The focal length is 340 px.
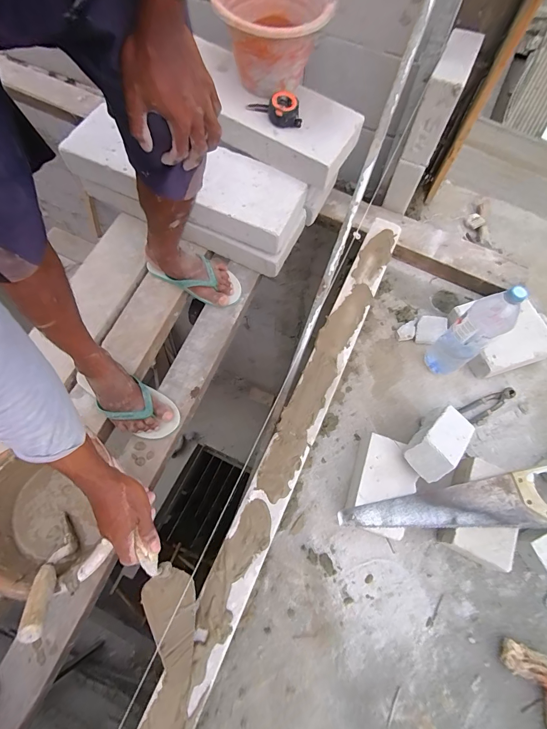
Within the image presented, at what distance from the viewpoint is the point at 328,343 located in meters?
0.725

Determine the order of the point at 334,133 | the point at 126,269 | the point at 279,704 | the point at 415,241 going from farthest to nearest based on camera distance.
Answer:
the point at 415,241 > the point at 126,269 > the point at 334,133 > the point at 279,704

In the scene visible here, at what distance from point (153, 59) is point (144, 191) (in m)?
0.284

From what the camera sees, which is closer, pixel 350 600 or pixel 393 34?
pixel 350 600

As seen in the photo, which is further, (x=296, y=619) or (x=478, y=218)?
(x=478, y=218)

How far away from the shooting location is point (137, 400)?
759mm

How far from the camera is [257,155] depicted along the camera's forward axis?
865 mm

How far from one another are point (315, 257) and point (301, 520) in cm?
125.9

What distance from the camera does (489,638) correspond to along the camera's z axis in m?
0.698

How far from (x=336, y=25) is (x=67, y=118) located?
97.1cm

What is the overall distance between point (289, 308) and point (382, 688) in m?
1.788

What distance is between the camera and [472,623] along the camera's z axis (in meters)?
0.710

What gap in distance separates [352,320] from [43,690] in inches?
36.40

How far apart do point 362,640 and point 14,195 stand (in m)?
0.970

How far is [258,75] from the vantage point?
793 mm

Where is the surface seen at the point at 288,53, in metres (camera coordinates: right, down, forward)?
(0.032, -0.666, 0.737)

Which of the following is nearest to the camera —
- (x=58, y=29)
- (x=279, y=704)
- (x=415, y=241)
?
(x=58, y=29)

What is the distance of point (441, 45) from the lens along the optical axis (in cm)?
74.5

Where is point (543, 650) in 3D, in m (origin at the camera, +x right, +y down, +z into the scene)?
(0.536, 0.567, 0.684)

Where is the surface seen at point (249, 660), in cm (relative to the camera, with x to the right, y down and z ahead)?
(-4.7, 58.5, 68.2)

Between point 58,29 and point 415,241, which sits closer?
point 58,29

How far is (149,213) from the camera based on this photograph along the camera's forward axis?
2.303 ft

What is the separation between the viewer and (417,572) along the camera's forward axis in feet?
2.440
